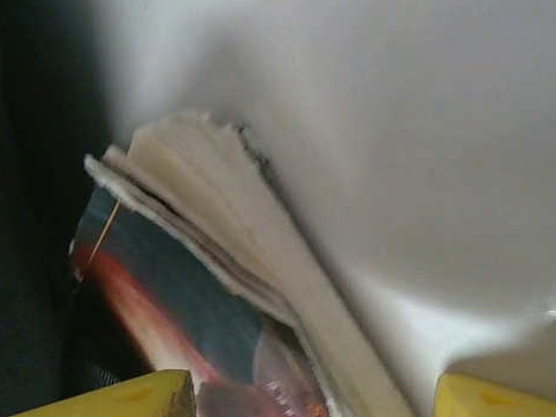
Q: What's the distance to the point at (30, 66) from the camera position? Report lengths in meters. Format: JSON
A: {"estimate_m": 0.166}
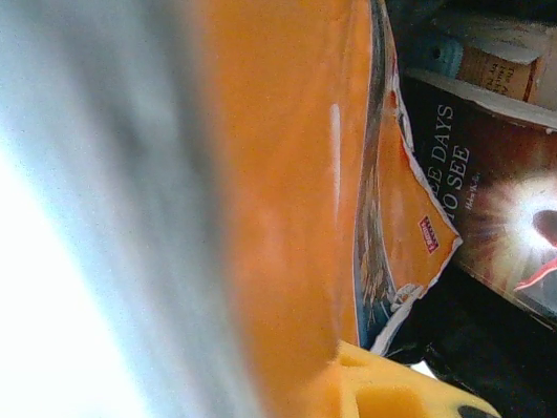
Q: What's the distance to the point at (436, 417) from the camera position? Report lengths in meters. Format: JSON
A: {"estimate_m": 0.059}
